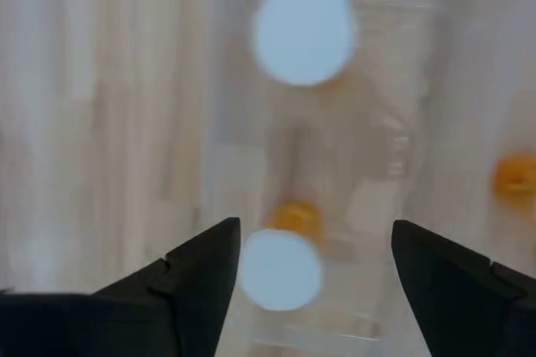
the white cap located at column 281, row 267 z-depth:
16.5 cm
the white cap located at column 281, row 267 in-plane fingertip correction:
Left by 1.6 cm; down by 4.2 cm
